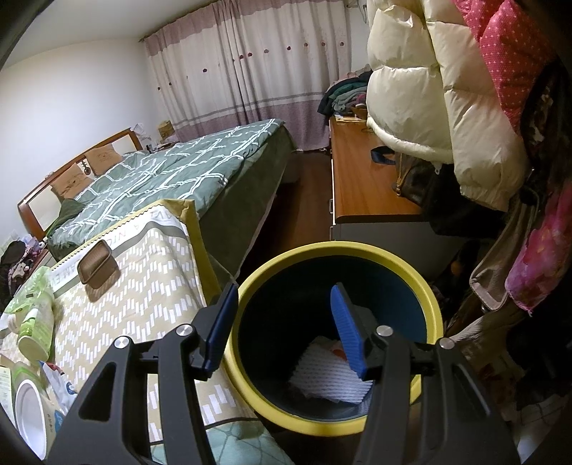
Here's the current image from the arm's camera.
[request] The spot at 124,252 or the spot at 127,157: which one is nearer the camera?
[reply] spot at 124,252
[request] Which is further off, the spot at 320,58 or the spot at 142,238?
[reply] spot at 320,58
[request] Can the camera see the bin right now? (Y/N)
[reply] Y
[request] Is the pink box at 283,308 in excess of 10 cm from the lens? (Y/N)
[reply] Pink box not visible
